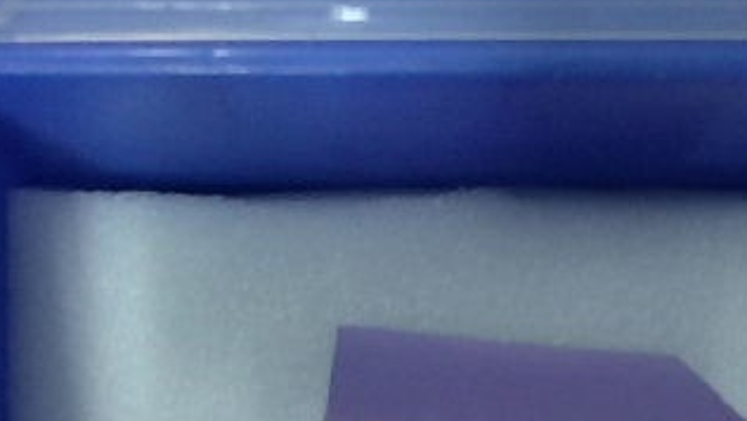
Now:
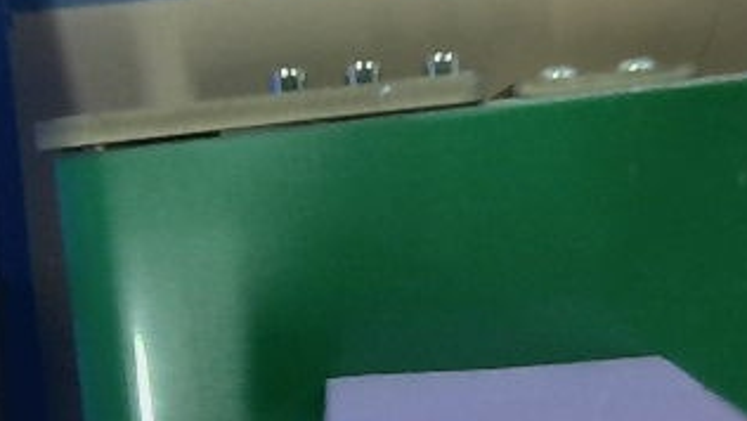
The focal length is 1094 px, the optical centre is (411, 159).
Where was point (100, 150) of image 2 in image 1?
out of view
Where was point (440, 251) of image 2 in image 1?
out of view
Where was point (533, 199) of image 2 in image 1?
out of view
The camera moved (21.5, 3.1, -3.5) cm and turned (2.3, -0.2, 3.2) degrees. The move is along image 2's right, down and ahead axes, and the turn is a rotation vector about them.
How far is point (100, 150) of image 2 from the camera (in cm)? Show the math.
Match in image 1: out of view, so can't triangulate
Depth by eye ≈ 19.3 cm
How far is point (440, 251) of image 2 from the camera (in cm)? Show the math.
Match in image 1: out of view, so can't triangulate
Depth by eye ≈ 19.4 cm
